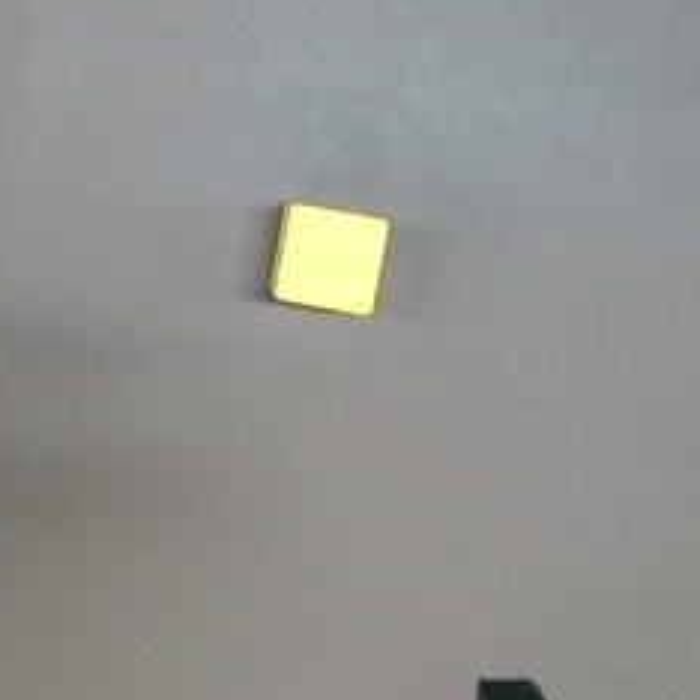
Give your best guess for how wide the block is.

About 5.4 centimeters.

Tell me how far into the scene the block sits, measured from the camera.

About 58.7 centimeters.

